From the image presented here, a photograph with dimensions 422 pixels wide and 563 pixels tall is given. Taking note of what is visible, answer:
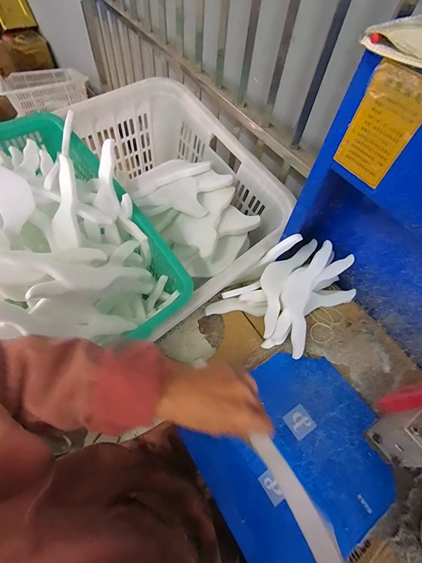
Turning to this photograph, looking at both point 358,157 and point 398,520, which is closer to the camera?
point 358,157

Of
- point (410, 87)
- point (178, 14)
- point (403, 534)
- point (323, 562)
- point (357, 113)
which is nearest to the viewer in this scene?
point (323, 562)

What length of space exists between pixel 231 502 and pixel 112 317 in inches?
14.50

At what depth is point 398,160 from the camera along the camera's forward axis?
350mm

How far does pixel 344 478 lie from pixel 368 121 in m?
0.56

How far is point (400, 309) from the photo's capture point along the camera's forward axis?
57.2 centimetres

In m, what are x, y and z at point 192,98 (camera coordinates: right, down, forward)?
(-0.051, -0.493, 0.743)

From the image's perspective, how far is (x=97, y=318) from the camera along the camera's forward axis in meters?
0.48

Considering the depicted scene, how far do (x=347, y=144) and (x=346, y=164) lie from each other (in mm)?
27

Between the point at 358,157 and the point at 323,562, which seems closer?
the point at 323,562

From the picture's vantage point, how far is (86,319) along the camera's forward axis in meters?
0.47

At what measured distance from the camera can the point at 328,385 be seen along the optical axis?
556mm

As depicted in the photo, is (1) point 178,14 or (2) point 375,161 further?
(1) point 178,14

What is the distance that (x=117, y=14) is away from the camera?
1021 millimetres

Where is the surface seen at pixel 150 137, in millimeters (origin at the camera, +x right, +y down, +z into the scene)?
(-189, -448, 859)

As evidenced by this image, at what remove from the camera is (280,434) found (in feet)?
1.66

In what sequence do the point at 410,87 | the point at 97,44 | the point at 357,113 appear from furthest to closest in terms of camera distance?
1. the point at 97,44
2. the point at 357,113
3. the point at 410,87

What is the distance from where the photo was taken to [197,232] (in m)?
0.70

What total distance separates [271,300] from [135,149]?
0.64 metres

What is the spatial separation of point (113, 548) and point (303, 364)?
420mm

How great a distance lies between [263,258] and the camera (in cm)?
62.0

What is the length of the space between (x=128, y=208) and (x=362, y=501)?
2.200 feet

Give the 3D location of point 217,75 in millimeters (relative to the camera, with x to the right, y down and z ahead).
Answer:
(16, -541, 722)
